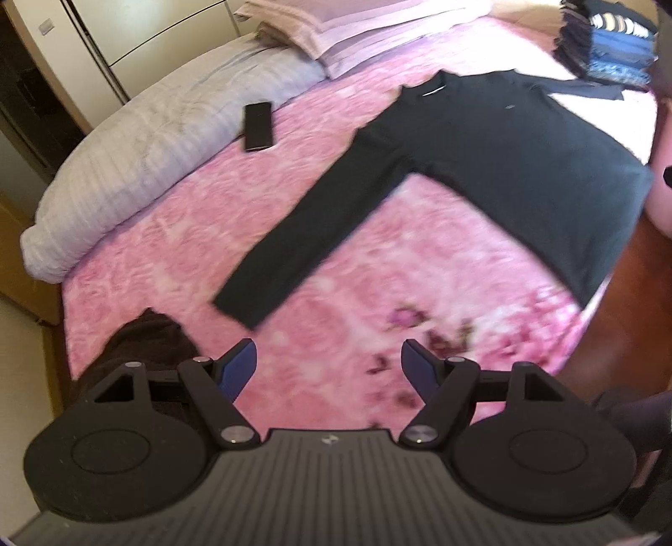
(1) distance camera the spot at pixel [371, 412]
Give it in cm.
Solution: about 34.1 cm
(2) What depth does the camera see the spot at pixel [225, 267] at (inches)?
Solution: about 20.0 in
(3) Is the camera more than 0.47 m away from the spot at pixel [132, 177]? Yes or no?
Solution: yes
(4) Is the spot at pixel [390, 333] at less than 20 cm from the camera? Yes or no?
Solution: no
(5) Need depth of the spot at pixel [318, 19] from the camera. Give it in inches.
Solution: about 26.6 in
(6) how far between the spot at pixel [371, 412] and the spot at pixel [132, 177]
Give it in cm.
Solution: about 68.6 cm
